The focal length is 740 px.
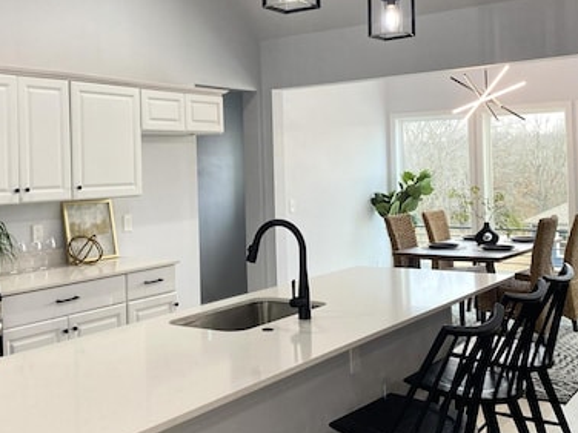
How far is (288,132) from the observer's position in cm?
742

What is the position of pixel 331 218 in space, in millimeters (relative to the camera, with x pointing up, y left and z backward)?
(-20, -468, -8253)

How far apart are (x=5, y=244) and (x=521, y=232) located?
5848 mm

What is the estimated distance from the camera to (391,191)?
944cm

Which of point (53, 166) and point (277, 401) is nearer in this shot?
point (277, 401)

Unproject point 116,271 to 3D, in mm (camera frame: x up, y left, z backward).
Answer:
(-333, 1061, -4508)

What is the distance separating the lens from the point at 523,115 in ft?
27.1

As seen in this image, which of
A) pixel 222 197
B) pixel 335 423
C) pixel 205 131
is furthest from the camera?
pixel 222 197

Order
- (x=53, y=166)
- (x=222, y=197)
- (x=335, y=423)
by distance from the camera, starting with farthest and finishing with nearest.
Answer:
(x=222, y=197)
(x=53, y=166)
(x=335, y=423)

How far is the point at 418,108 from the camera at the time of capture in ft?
30.1

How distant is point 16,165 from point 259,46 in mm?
3123

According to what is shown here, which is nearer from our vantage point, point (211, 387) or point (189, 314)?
point (211, 387)

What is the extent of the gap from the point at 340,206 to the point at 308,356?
6134mm

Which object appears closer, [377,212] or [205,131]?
[205,131]

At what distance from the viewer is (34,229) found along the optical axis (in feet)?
15.4

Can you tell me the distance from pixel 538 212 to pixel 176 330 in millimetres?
6343

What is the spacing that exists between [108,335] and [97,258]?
92.3 inches

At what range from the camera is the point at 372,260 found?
9.21 metres

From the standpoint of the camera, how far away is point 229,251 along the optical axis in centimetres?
673

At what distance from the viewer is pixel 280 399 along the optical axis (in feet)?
8.71

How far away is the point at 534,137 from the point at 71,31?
17.7 feet

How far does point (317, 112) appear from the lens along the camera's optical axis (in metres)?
7.94

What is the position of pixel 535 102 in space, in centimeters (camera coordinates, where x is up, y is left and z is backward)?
(126, -271, -814)
